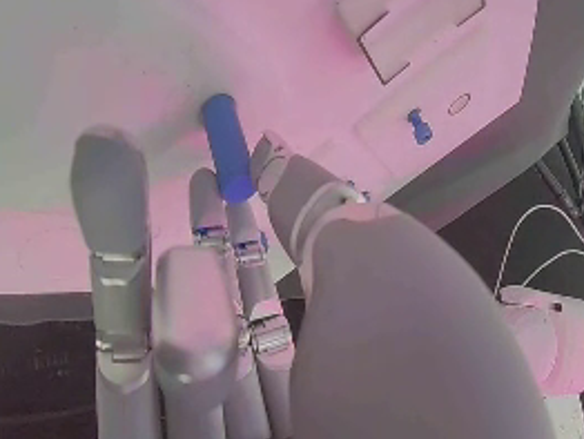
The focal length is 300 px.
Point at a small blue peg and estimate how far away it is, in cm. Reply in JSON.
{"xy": [228, 145], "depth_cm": 11.8}
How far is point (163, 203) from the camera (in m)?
0.172
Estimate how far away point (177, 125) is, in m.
0.130
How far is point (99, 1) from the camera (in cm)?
6.8
